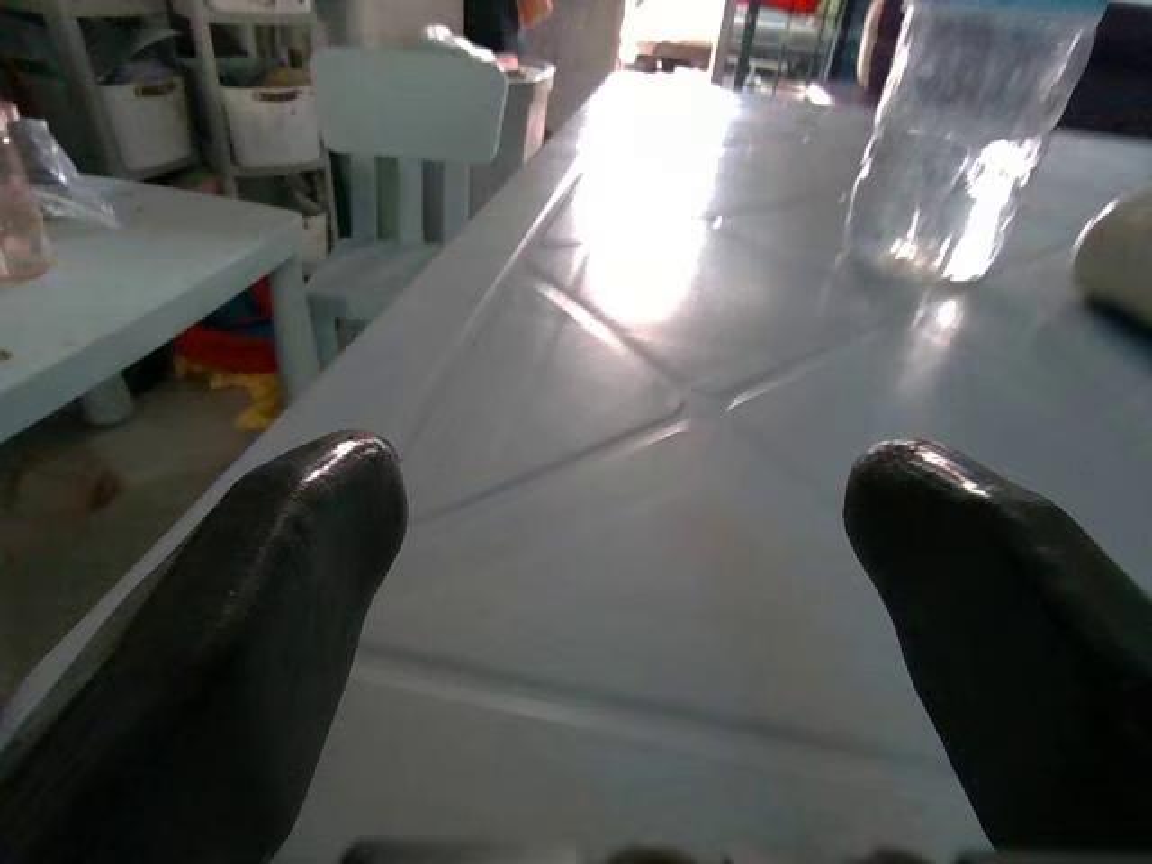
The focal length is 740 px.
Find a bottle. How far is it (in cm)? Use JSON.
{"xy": [985, 71], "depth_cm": 26.1}
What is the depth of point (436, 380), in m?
0.193
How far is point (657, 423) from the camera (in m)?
0.186
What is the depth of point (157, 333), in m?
0.777
